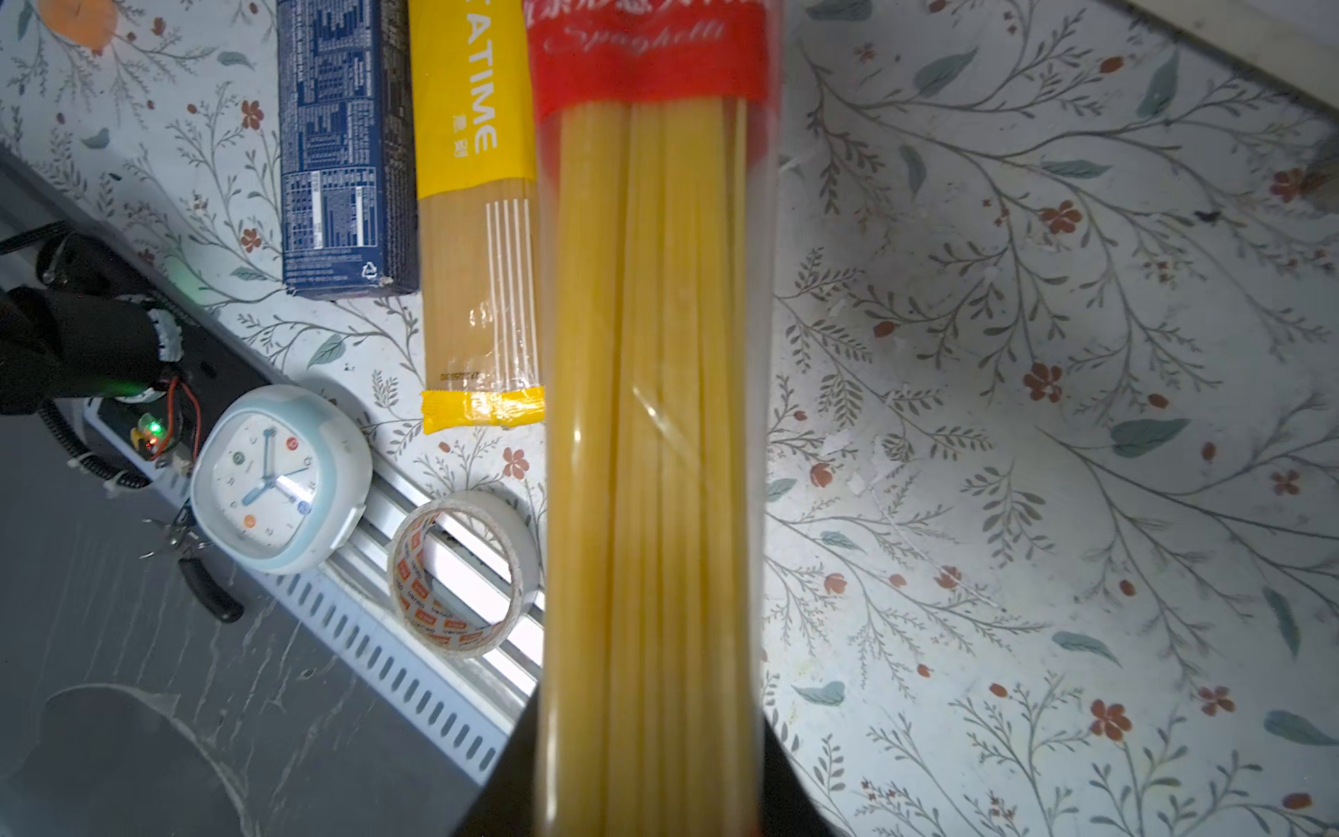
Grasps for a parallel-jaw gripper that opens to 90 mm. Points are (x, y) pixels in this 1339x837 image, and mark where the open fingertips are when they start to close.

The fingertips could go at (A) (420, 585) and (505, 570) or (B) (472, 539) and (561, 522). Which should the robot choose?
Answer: B

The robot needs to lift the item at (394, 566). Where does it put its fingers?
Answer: [[489, 603], [515, 650]]

